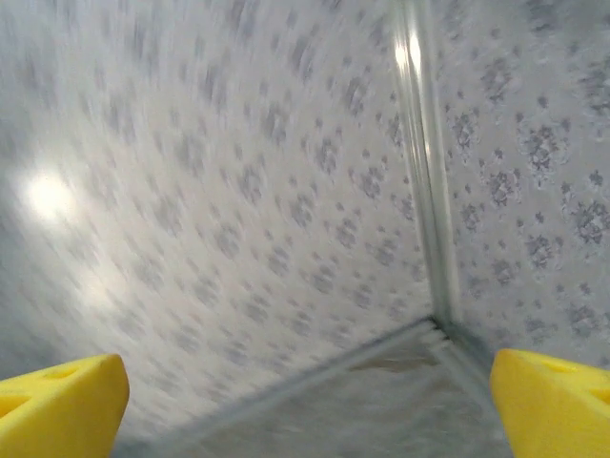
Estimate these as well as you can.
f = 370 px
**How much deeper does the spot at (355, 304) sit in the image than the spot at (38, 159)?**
The depth of the spot at (355, 304) exceeds that of the spot at (38, 159) by 23 centimeters.

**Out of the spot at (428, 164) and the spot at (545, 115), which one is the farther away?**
Between the spot at (428, 164) and the spot at (545, 115), the object deeper in the scene is the spot at (428, 164).

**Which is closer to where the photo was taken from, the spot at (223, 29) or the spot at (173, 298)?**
Between the spot at (173, 298) and the spot at (223, 29), the nearer to the camera turns out to be the spot at (223, 29).

